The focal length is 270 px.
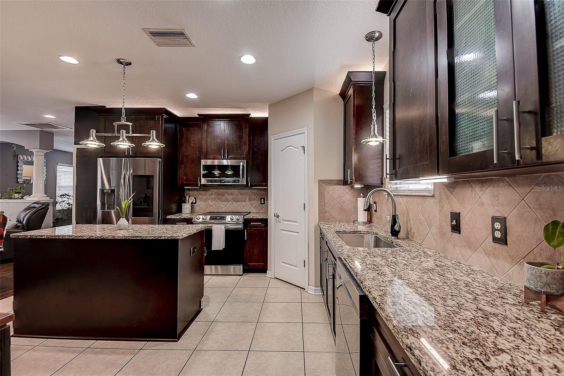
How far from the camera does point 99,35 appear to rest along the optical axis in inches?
90.6

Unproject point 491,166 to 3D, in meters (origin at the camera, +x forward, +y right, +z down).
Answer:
(0.82, 0.64, -0.06)

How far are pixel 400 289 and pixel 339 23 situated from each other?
2.03 meters

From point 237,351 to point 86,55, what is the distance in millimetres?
3098

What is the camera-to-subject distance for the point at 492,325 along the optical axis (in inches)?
30.2

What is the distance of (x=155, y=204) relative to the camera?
13.6 feet

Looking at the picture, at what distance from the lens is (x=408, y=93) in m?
1.44

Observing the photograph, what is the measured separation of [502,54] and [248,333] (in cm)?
257

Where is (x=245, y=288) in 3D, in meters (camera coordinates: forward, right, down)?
(3.64, -0.50, 1.36)

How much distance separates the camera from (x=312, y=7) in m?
1.97

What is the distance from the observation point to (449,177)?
1.25m

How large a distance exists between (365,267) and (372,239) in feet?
3.77

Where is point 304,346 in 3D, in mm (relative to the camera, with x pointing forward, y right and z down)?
(2240, 184, 1323)

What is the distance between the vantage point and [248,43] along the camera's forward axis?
8.07 ft

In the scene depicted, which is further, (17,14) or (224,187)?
(224,187)

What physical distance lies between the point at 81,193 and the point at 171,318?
3202 millimetres

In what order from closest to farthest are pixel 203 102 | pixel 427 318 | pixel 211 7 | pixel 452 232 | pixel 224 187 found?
pixel 427 318 < pixel 452 232 < pixel 211 7 < pixel 203 102 < pixel 224 187

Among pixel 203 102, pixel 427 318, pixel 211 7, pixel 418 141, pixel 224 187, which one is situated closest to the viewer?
pixel 427 318

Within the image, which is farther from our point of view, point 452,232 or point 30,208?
point 30,208

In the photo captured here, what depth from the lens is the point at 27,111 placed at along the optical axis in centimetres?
456

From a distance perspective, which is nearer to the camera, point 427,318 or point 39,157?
point 427,318

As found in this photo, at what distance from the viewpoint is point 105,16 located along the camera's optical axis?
2074 mm

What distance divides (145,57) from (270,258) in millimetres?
3038
